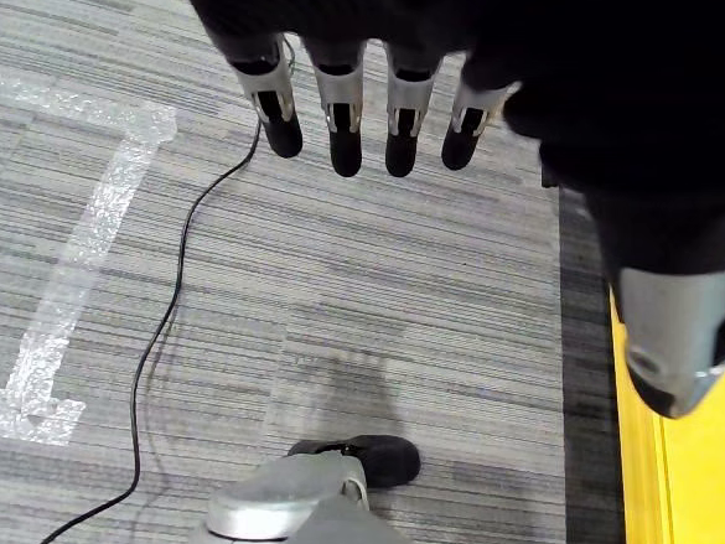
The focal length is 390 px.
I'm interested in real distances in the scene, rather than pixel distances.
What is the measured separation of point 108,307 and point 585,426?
75.4 cm

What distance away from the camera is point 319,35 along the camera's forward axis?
5.8 cm

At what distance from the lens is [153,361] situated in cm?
55.2

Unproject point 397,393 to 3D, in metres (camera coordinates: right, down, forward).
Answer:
(0.052, 0.184, 0.573)

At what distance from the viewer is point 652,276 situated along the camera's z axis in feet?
0.17

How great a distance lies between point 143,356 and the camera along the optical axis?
553 mm

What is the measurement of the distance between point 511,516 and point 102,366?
620mm

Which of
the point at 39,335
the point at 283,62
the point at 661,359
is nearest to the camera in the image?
the point at 661,359

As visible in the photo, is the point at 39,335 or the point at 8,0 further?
the point at 8,0

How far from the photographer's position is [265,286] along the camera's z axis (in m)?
0.61

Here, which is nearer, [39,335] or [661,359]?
[661,359]

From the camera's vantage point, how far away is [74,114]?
66.7cm

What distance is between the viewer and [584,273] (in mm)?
708

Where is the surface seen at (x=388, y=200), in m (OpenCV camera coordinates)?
(0.046, -0.129, 0.695)

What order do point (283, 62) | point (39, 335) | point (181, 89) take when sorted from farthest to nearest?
point (181, 89) > point (39, 335) > point (283, 62)

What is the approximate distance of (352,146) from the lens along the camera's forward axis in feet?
0.58

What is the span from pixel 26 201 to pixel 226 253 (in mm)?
299

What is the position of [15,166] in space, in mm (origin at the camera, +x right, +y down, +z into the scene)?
(-534, -161, 614)

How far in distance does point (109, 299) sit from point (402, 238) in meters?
0.46

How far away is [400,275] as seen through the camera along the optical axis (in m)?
0.64

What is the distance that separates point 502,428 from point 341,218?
428 mm

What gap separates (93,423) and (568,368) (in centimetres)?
71.6

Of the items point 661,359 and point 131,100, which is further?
point 131,100
